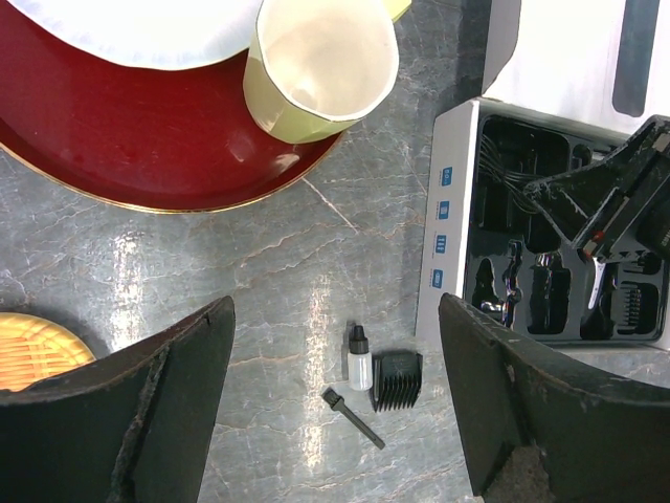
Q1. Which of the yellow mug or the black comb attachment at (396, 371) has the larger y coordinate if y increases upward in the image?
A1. the yellow mug

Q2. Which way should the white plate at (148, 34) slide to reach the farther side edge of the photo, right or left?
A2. right

